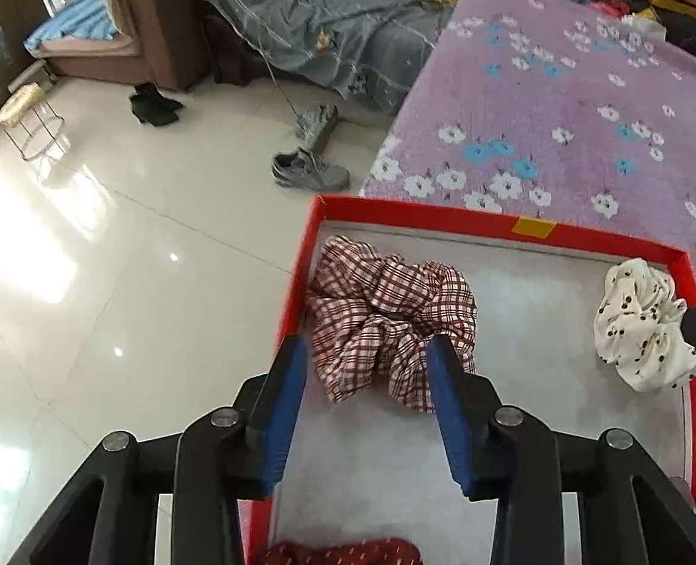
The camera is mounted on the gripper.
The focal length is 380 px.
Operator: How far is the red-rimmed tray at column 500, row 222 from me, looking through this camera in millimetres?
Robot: 201mm.
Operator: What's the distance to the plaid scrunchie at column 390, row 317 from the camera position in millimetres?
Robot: 173mm.
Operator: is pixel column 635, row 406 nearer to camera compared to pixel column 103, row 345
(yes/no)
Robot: Yes.
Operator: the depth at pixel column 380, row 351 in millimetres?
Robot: 160mm.
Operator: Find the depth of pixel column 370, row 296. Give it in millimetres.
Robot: 174mm.
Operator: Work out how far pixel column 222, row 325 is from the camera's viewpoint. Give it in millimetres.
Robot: 1034mm.
